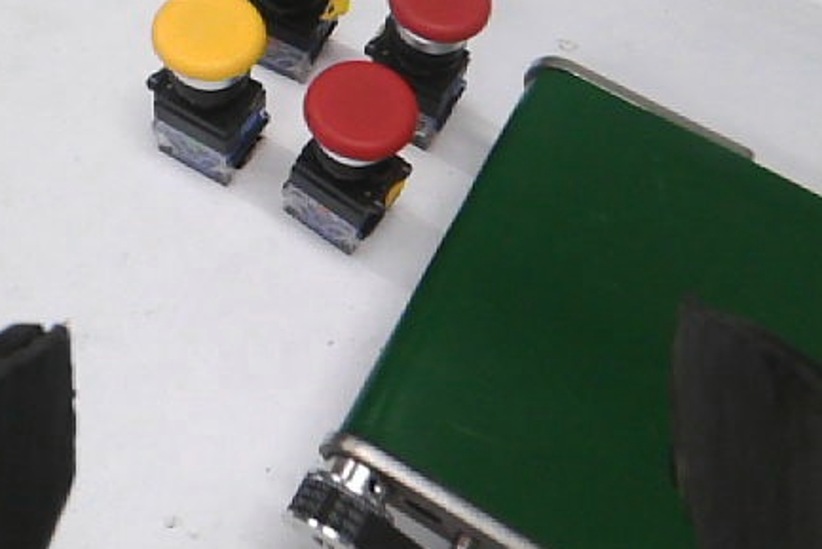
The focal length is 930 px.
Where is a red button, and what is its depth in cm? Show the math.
Location: (359, 107)
Opposite edges: (304, 111), (416, 111)
Size in pixels = 416 - 304 = 112 px
Actual size ~ 3.7 cm
Distance = focal length * actual size / size in pixels = 930 * 3.7 / 112 = 30.7 cm
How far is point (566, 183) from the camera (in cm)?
30.9
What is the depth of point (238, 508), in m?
0.31
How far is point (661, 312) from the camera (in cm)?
28.9
